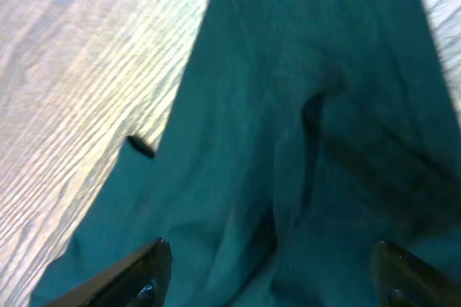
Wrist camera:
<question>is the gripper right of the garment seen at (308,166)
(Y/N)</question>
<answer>N</answer>
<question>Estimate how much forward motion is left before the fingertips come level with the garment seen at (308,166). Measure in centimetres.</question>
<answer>approx. 7.8 centimetres</answer>
